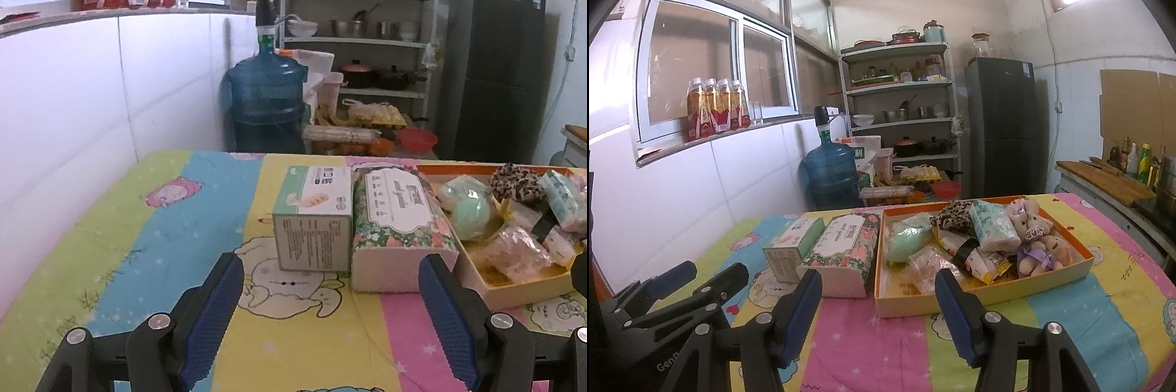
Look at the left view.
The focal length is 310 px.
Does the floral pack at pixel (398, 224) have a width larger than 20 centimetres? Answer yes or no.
no
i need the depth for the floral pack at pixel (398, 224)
roughly 25.1 centimetres
